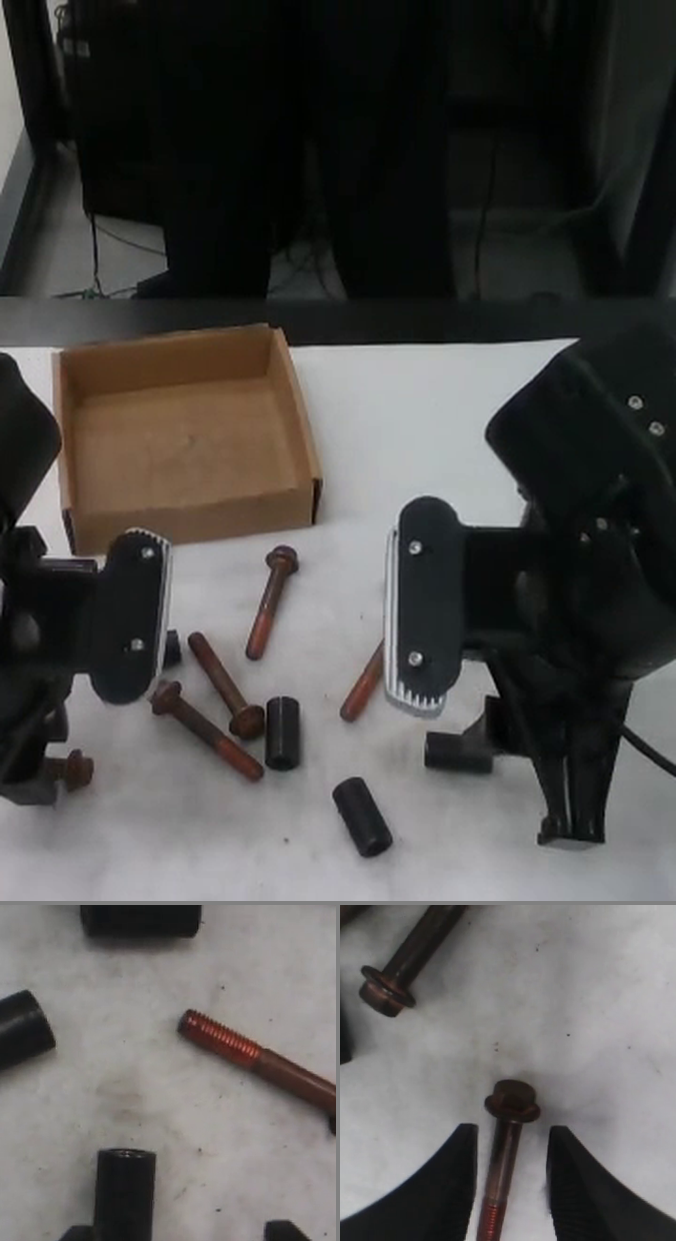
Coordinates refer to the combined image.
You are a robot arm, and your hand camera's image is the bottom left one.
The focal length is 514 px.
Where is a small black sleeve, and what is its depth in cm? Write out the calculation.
Location: (125, 1208)
Opposite edges: (94, 1207), (153, 1211)
Apparent size = √((153 - 94)² + (1211 - 1207)²) = 59 px
Actual size ≈ 1.7 cm
Distance = focal length × actual size / apparent size = 514 × 1.7 / 59 = 14.8 cm
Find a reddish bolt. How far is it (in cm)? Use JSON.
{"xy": [284, 1073], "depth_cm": 16.4}
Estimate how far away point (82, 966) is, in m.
0.15
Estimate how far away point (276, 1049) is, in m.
0.17
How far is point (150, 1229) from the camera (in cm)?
15.4
